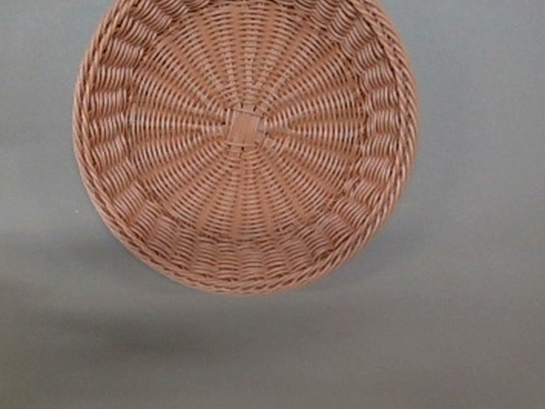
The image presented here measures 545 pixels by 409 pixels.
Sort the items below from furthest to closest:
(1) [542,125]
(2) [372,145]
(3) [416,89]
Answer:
(1) [542,125] → (2) [372,145] → (3) [416,89]

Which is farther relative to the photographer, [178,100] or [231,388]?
[231,388]

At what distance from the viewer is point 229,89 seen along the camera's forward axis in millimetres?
549

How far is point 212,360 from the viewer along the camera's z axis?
0.61m

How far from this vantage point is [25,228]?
1.882ft

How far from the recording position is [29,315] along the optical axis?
589 mm

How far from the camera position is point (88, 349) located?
0.60 m

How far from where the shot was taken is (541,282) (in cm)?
61.2

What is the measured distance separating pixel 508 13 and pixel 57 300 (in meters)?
0.51

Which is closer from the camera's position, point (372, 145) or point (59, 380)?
point (372, 145)

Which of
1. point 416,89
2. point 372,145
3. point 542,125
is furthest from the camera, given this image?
point 542,125

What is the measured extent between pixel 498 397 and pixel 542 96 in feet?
1.02

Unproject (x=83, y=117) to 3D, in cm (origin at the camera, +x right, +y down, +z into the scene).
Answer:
(-16.0, -7.3, 50.5)

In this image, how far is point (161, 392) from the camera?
612 mm

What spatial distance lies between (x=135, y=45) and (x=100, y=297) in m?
0.25

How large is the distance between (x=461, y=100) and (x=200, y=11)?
25.2cm

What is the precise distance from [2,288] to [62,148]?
15.7 centimetres

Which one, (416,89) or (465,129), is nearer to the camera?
(416,89)

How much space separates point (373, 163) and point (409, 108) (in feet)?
0.19

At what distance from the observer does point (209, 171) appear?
1.840 ft

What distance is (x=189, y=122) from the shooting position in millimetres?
553

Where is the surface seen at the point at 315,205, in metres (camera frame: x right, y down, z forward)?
(0.040, 0.002, 0.567)

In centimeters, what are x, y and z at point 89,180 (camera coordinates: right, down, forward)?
(-15.9, -2.0, 51.5)
